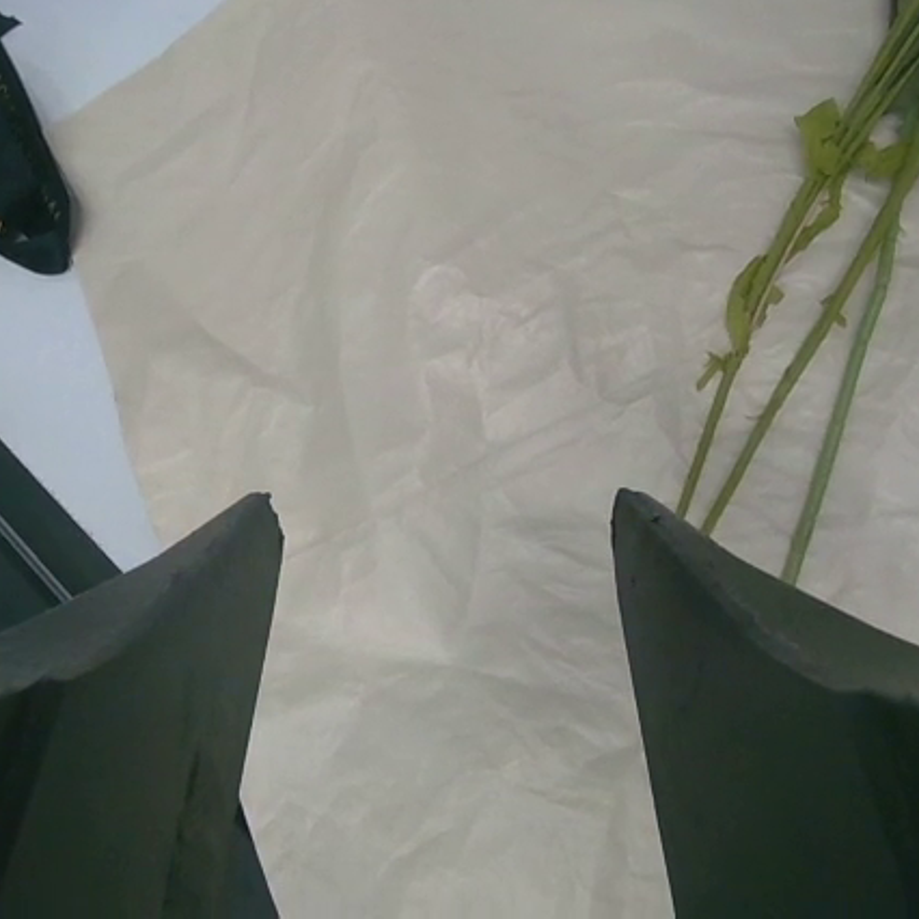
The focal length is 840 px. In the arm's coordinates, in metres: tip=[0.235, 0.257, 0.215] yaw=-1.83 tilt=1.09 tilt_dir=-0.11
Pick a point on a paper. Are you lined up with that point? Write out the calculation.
Paper: pixel (430, 212)
Where the gripper would land if it went straight down: (584, 543)
Gap right in the image ≈ -0.064 m
Gap up in the image ≈ 0.147 m
Image right, in the arm's axes = (cos(yaw), sin(yaw)) = (cos(-1.83), sin(-1.83)) = (-0.256, -0.967)
Image up, in the arm's axes = (-sin(yaw), cos(yaw)) = (0.967, -0.256)
Move = gap right × image right + gap up × image up = -0.064 × (-0.256, -0.967) + 0.147 × (0.967, -0.256) = (0.159, 0.024) m
New position = tip + move = (0.235, 0.257) + (0.159, 0.024) = (0.394, 0.281) m
Length of the move = √(0.159² + 0.024²) = 0.161 m
Lined up (within 0.02 m)? 0.161 ≥ 0.02, so no
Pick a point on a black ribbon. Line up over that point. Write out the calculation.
Black ribbon: pixel (22, 218)
Where the gripper would land if it went straight down: (584, 543)
Gap right in the image ≈ -0.281 m
Gap up in the image ≈ 0.167 m
Image right, in the arm's axes = (cos(yaw), sin(yaw)) = (cos(-1.83), sin(-1.83)) = (-0.256, -0.967)
Image up, in the arm's axes = (-sin(yaw), cos(yaw)) = (0.967, -0.256)
Move = gap right × image right + gap up × image up = -0.281 × (-0.256, -0.967) + 0.167 × (0.967, -0.256) = (0.233, 0.229) m
New position = tip + move = (0.235, 0.257) + (0.233, 0.229) = (0.468, 0.486) m
Length of the move = √(0.233² + 0.229²) = 0.327 m
Lined up to begin with (within 0.02 m)? 0.327 ≥ 0.02, so no
